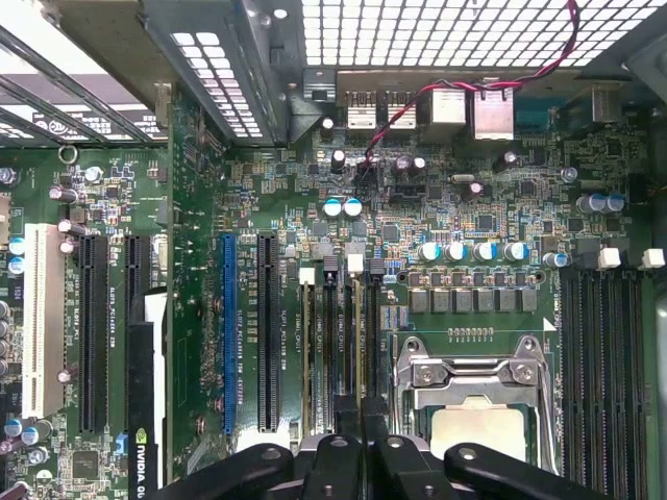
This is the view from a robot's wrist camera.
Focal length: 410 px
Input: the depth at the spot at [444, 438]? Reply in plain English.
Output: The camera's distance to the spot at [444, 438] comes out to 18.8 cm.
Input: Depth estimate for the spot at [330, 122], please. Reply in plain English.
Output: The camera's distance to the spot at [330, 122] comes out to 18.8 cm.
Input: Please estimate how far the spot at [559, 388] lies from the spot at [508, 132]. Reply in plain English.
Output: Taking depth into account, the spot at [559, 388] and the spot at [508, 132] are 12.3 cm apart.
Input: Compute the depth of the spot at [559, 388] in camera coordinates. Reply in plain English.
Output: The range from the camera to the spot at [559, 388] is 19.6 cm.
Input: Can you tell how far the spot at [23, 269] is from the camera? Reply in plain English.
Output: The depth of the spot at [23, 269] is 18.5 cm.
